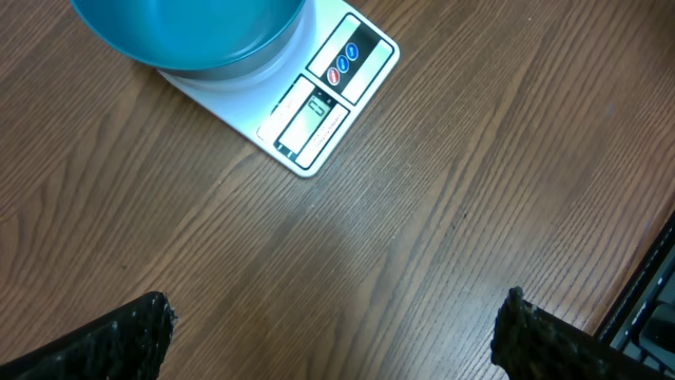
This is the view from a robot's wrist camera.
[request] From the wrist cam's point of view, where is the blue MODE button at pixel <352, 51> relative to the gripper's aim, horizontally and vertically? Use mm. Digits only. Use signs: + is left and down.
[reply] (-12, -50)
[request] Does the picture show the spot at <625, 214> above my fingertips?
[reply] yes
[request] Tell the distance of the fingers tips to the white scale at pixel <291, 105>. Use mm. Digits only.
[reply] 235
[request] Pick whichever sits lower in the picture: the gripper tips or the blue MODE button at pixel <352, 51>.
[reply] the gripper tips
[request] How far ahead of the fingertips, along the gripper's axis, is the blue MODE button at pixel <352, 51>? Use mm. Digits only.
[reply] 262
